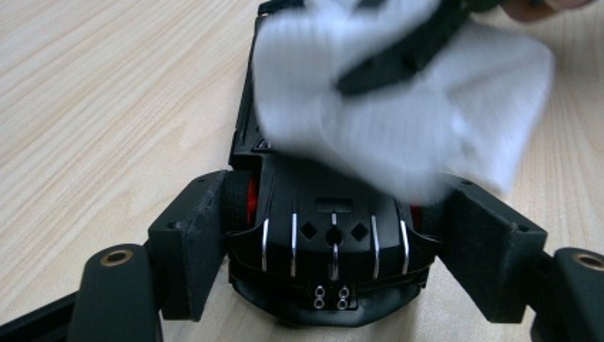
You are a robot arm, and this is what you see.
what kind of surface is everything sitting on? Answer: it's a light surface with a wood grain pattern.
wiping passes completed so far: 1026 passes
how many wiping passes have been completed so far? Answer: 1026 passes have been completed so far.
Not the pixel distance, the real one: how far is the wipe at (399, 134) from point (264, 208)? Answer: ~4.3 centimetres
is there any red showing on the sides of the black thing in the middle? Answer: yes, there's a bit of red on both sides of it.
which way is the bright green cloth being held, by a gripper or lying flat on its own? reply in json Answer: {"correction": "the cloth is white, not bright green", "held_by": "a black gripper"}
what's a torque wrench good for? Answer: it lets you tighten a bolt or nut to a specific torque so it's not too loose or too tight.
